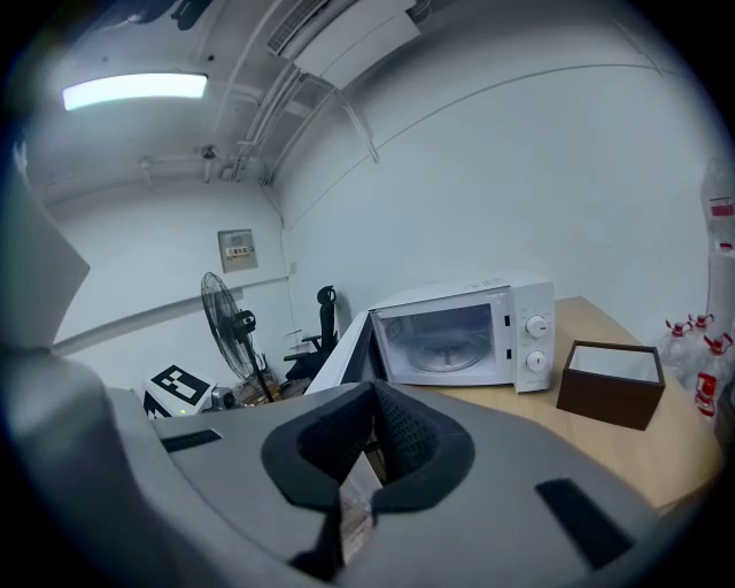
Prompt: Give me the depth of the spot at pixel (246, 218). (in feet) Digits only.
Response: 6.9

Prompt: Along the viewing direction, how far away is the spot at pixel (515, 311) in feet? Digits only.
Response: 1.0

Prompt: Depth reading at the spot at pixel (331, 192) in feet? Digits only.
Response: 5.5

